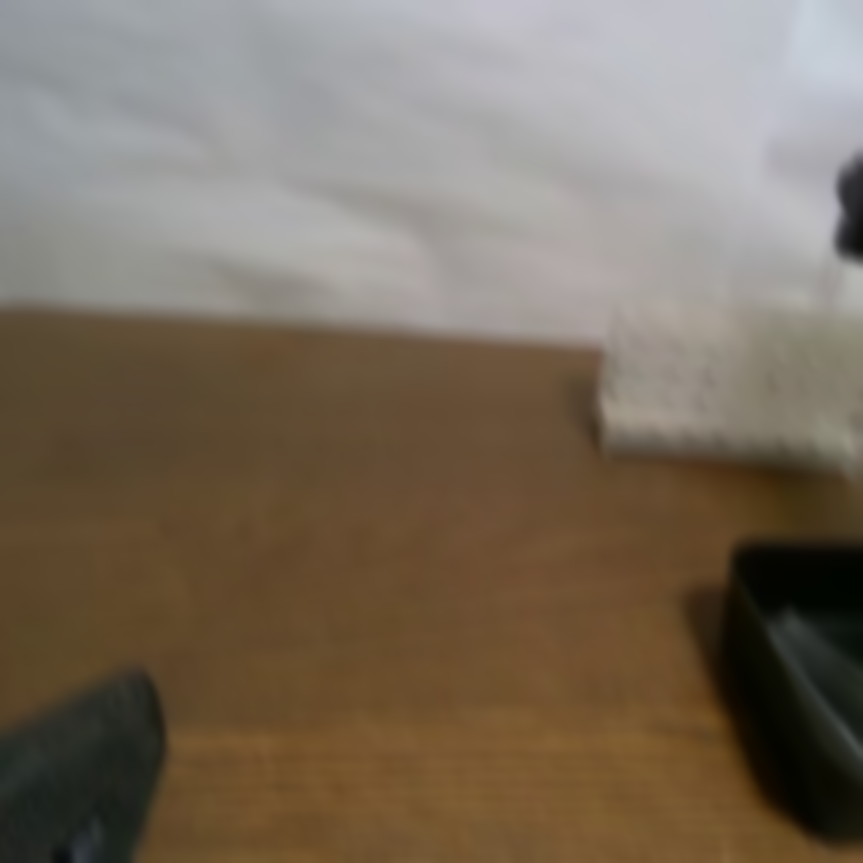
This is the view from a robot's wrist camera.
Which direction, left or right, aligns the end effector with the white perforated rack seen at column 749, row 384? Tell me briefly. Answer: Looks like right.
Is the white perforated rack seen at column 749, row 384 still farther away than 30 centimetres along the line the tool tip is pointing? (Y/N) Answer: Y
